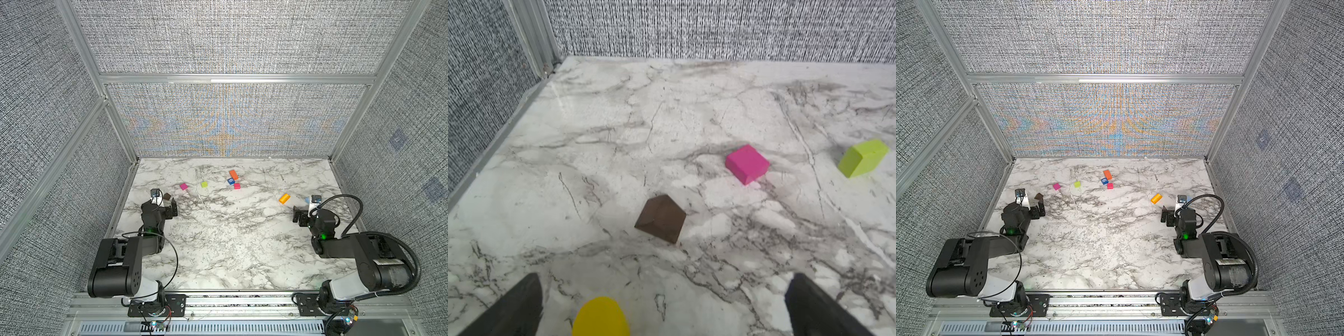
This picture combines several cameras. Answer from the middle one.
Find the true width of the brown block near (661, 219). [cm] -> 3.7 centimetres
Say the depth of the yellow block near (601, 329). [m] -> 0.147 metres
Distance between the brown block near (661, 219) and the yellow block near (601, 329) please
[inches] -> 3.2 inches
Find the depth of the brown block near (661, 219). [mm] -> 207 millimetres
